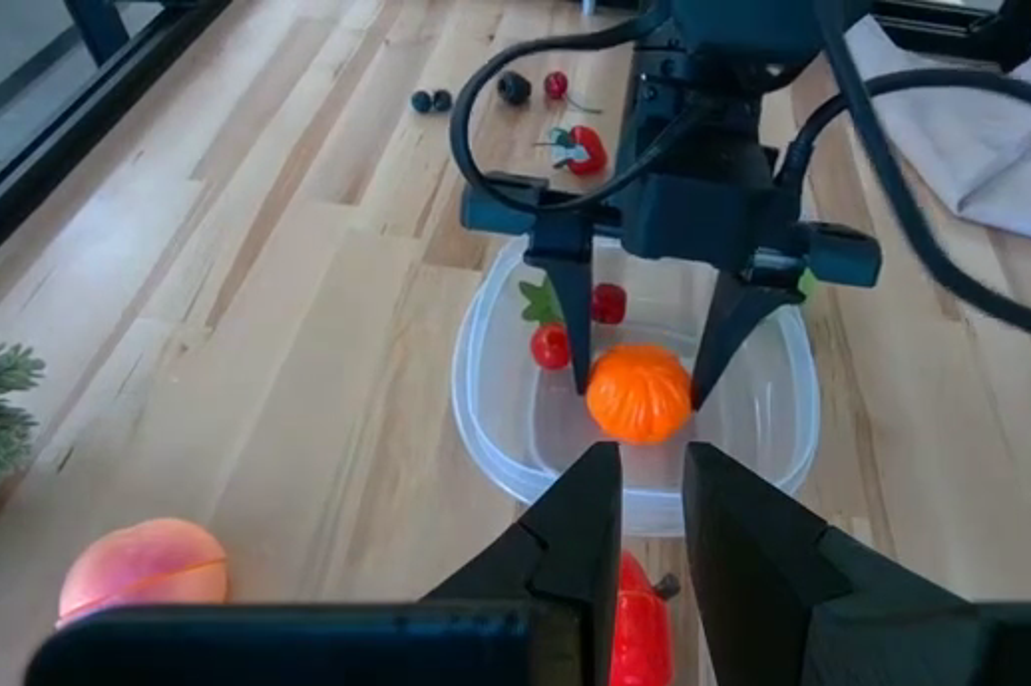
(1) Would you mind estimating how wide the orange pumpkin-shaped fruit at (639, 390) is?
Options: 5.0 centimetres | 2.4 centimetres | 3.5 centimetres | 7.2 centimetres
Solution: 5.0 centimetres
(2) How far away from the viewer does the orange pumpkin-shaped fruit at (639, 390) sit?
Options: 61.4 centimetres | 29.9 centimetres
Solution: 29.9 centimetres
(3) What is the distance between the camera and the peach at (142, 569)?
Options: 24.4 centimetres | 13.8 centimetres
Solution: 24.4 centimetres
